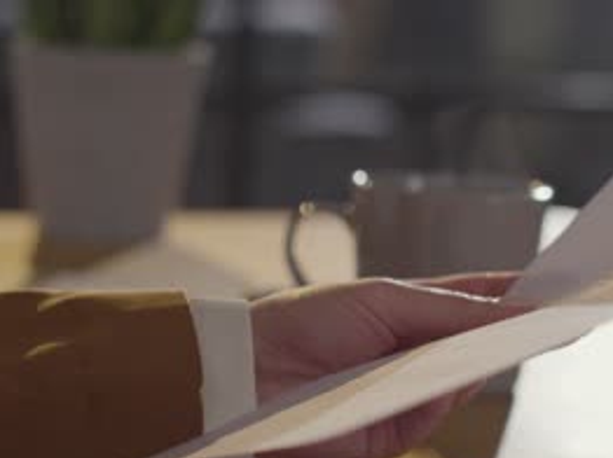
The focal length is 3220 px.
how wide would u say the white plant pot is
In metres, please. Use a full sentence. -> The white plant pot is approximately 0.13 metres in width.
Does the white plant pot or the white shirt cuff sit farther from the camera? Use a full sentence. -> In terms of distance to the camera, between the white plant pot and the white shirt cuff the larger belongs to the white plant pot.
